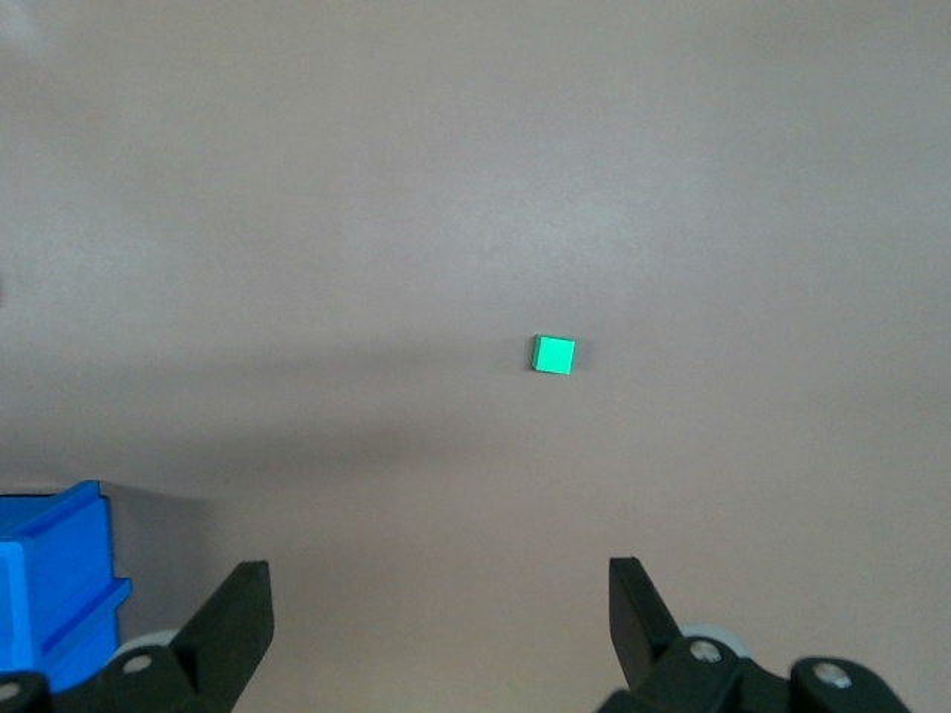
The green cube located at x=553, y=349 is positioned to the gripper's right.
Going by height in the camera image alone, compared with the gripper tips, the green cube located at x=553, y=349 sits higher.
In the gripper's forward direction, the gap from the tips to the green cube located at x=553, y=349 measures 438 millimetres.
